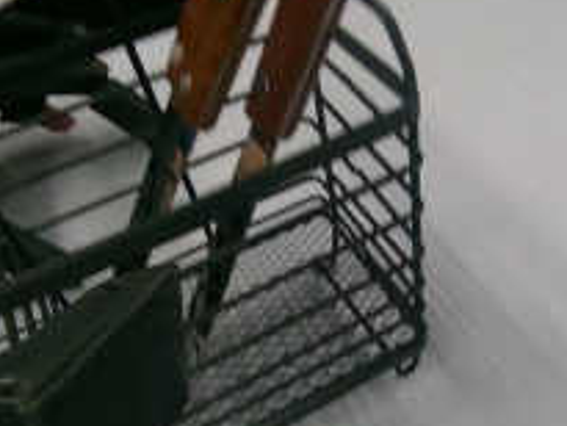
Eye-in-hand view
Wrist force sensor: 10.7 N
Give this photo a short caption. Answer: Wooden-handled utensils in a dark wire rack
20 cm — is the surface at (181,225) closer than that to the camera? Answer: Yes
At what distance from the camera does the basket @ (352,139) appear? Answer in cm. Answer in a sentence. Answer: The depth is 13.0 cm.
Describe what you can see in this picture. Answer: A dark wire rack with a mesh bottom stands on a pale surface, and two utensils with brown wooden handles lean inside it. Dark parts, probably belonging to the gripper, show at the left and lower left. The image is somewhat blurry.
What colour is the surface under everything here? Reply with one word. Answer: White
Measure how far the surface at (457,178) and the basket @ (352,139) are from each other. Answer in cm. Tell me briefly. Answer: About 17.8 cm.
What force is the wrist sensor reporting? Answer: 10.7 N
